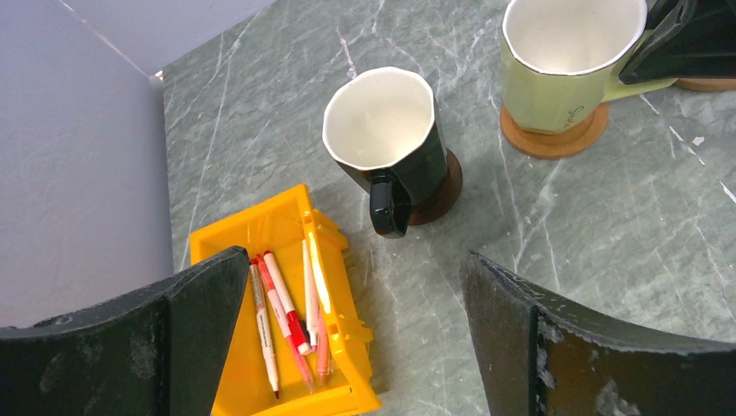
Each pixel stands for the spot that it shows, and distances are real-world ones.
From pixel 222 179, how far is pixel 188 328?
1.258 feet

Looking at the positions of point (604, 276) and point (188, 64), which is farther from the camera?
point (188, 64)

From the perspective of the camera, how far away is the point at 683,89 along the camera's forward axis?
315 mm

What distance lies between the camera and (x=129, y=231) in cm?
42.5

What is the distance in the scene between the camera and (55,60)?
0.43m

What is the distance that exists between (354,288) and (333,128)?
15.1 cm

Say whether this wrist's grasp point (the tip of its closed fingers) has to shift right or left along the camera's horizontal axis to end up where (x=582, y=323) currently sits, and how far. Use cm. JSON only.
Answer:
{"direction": "right", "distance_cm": 5.0}

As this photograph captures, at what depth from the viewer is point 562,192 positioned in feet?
1.04

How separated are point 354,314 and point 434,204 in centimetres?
12.2

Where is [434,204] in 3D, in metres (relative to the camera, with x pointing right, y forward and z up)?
(0.062, 0.344, 0.005)

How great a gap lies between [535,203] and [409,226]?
0.367 ft

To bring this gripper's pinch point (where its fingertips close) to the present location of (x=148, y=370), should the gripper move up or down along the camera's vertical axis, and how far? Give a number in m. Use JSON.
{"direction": "down", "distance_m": 0.018}

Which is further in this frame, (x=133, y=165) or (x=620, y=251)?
(x=133, y=165)

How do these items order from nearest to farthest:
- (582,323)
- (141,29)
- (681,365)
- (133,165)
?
(681,365), (582,323), (133,165), (141,29)

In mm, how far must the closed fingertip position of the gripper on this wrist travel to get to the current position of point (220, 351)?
58

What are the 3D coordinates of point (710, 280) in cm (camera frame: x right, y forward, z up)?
(24.3, 26.2, -4.9)

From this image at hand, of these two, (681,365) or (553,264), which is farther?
(553,264)

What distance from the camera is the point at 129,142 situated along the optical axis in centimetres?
48.9

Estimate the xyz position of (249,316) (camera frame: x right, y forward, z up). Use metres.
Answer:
(-0.113, 0.358, -0.102)

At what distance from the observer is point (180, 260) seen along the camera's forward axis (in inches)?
17.05

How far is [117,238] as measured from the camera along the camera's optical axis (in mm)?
405

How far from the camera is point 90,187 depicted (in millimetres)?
401

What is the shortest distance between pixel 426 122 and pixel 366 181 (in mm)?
60

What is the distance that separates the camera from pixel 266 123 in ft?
1.53

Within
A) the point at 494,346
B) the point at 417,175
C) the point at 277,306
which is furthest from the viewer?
the point at 277,306

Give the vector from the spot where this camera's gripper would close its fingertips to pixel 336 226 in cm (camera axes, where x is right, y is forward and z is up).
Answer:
(-2.2, 19.7, 0.3)

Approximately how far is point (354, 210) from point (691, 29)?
27.7cm
